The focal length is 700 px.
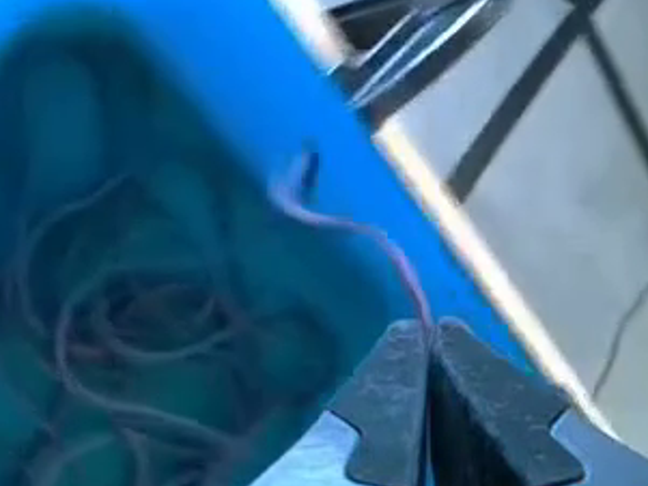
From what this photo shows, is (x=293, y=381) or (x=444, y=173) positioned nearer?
(x=293, y=381)

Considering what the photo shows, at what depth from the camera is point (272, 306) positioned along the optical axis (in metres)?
0.223

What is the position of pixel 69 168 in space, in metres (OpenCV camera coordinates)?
(-0.066, -0.019, 0.186)

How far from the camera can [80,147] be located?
0.187 m

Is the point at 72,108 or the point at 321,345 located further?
the point at 321,345

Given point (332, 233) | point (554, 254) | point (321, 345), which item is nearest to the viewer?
point (332, 233)

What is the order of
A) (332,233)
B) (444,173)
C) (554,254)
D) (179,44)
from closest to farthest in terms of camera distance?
(179,44) → (332,233) → (444,173) → (554,254)

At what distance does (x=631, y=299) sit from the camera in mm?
1959

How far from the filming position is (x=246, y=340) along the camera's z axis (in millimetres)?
214

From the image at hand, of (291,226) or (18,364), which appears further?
(291,226)

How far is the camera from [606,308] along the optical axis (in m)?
1.884

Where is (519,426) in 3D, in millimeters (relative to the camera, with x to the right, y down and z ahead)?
(20, 18, 69)

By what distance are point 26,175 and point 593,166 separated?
1.815 m

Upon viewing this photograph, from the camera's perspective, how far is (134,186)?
0.639 feet

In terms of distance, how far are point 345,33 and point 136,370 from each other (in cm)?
14.0

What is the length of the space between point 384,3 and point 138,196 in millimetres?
124

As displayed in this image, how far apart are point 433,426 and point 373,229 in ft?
0.361

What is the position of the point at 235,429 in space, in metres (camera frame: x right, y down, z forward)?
(-0.026, 0.055, 0.211)

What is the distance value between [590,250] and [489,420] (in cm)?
188.8

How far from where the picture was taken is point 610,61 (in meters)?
1.834

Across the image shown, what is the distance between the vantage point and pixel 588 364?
6.064 ft

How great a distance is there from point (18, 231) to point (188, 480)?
0.084 metres

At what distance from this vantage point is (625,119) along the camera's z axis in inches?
74.49
